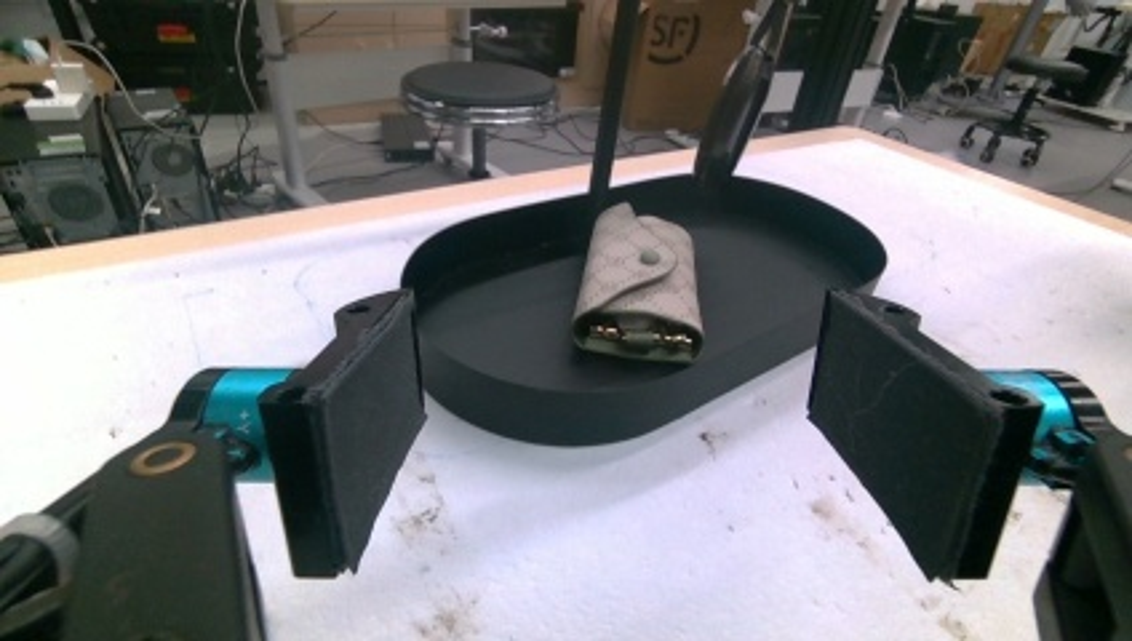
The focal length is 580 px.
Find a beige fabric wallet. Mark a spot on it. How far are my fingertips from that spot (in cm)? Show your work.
Where the fingertips would meet: pixel (615, 358), depth ≈ 11.4 cm
Beige fabric wallet: pixel (639, 321), depth ≈ 27.5 cm
Forward = object depth - fingertip depth = 27.5 - 11.4 = 16.1 cm
Right of the fingertips ≈ 2.5 cm
Down from the fingertips ≈ -0.7 cm
Straight-line distance = √(forward² + right² + down²) = √(16.1² + 2.5² + (-0.7)²) = 16.3 cm
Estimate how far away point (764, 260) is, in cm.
38.2
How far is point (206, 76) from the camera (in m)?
2.124
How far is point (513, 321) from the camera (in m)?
0.301
